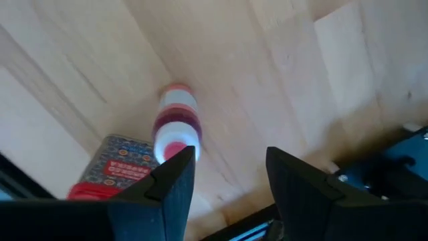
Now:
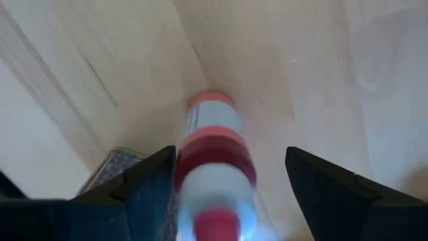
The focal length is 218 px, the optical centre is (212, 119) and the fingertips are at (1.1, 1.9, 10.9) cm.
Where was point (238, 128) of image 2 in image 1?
[194, 106]
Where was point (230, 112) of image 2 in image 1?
[187, 95]
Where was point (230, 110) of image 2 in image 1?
[187, 94]
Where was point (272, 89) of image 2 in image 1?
[217, 76]
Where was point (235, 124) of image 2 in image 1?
[192, 103]
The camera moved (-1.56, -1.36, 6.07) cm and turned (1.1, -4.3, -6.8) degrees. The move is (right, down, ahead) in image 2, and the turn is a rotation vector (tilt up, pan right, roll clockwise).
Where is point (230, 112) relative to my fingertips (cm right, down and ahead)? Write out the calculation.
Match in image 1: (187, 95)
Lens distortion: small
Corrected for the turn = (187, 95) rotated by (-1.1, 4.3, 6.8) degrees = (206, 98)
Parallax in x = 206 - 230 = -24 px
Pixels from centre = 206 - 212 = -6 px
Depth = (focal length · move right - pixels from centre · move ahead) / parallax = (218 · (-1.56) - (-6) · 6.07) / (-24) = (-340.08 - (-36.42)) / (-24) = -303.66 / (-24) = 12.7 cm
Right of the camera = (x - centre x) · depth / focal length = (230 - 212) · 12.7 / 218 = 1.0 cm
Down from the camera = (y - centre y) · depth / focal length = (112 - 119) · 12.7 / 218 = -0.4 cm
Offset = (right, down, depth) - fingertips = (1.0, -0.4, 12.7) - (1.1, 1.9, 10.9) = (-0.1, -2.3, 1.8) cm
Between the fingers? no
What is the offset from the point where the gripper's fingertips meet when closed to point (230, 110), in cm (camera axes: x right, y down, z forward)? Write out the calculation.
Match in image 1: (187, 94)
Lens distortion: small
Corrected for the turn = (187, 94) rotated by (-1.1, 4.3, 6.8) degrees = (206, 97)
Parallax in x = 206 - 230 = -24 px
Pixels from centre = 206 - 212 = -6 px
Depth = (focal length · move right - pixels from centre · move ahead) / parallax = (218 · (-1.56) - (-6) · 6.07) / (-24) = (-340.08 - (-36.42)) / (-24) = -303.66 / (-24) = 12.7 cm
Right of the camera = (x - centre x) · depth / focal length = (230 - 212) · 12.7 / 218 = 1.0 cm
Down from the camera = (y - centre y) · depth / focal length = (110 - 119) · 12.7 / 218 = -0.5 cm
Offset = (right, down, depth) - fingertips = (1.0, -0.5, 12.7) - (1.1, 1.9, 10.9) = (-0.1, -2.4, 1.8) cm
Between the fingers? no
